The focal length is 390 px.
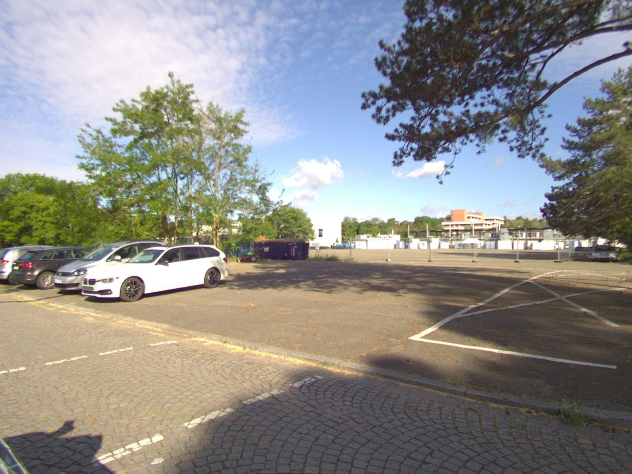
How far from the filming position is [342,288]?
41.0ft

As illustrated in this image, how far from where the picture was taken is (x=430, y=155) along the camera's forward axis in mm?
12271

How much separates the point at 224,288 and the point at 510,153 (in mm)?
11174

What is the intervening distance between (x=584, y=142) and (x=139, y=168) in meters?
41.6

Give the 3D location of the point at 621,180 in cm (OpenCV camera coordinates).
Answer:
(2428, -440, 3273)

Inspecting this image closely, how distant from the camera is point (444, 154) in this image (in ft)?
37.2

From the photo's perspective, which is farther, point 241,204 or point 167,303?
point 241,204

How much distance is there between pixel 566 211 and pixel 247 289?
38143mm

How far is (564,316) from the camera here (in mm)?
7734

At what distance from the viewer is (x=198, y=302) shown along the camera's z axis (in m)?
10.3

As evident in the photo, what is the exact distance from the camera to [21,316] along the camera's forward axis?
8.45 metres

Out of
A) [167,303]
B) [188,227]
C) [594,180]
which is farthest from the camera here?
[594,180]

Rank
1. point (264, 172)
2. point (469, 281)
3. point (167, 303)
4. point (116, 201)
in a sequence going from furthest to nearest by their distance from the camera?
point (264, 172)
point (116, 201)
point (469, 281)
point (167, 303)

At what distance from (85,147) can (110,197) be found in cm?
463

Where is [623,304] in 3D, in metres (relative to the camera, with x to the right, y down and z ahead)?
(6.69, 1.43, 9.00)

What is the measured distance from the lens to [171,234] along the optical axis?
1010 inches

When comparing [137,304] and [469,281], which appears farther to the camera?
[469,281]

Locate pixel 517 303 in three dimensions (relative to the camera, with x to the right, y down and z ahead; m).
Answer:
(4.62, 1.48, 9.35)

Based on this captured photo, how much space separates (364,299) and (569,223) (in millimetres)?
37305

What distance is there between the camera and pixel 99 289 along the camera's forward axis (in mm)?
9940

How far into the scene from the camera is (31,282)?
1292 centimetres

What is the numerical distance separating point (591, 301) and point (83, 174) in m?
23.1

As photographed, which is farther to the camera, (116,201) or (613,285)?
(116,201)
